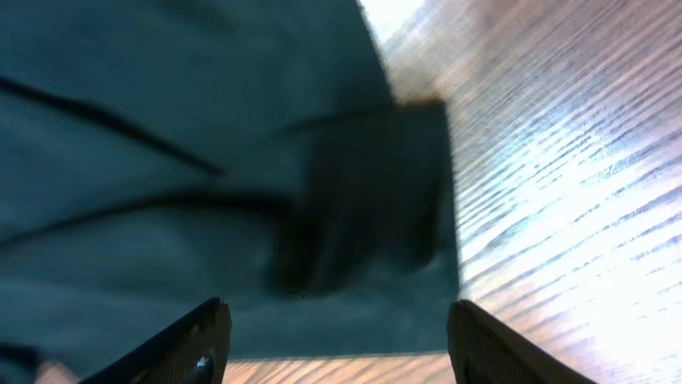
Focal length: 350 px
<question>How far off is the clothes seen at (x=160, y=160) from whoever took this picture?</question>
<answer>6.9 inches</answer>
<question>whats closer to the camera the spot at pixel (x=17, y=293) or the spot at pixel (x=413, y=217)</question>
<answer>the spot at pixel (x=413, y=217)</answer>
